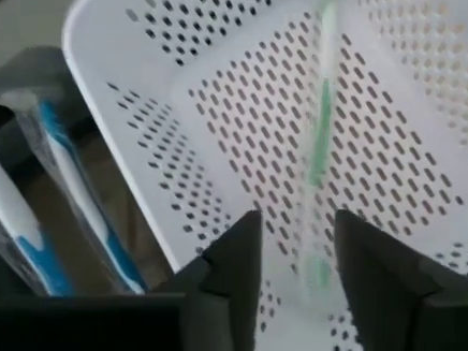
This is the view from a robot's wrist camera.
The green handle at (x=320, y=125): still ahead of the fingertips after they advance 20cm in the direction they face?
no
The white basket at (x=422, y=125): still ahead of the fingertips after they advance 4.7cm in the direction they face?
yes
Move the end effector until it points at the green handle at (x=320, y=125) — how far in each direction, sideways and vertical, in centimetres? Positive means right and down.
(2.3, -0.4)
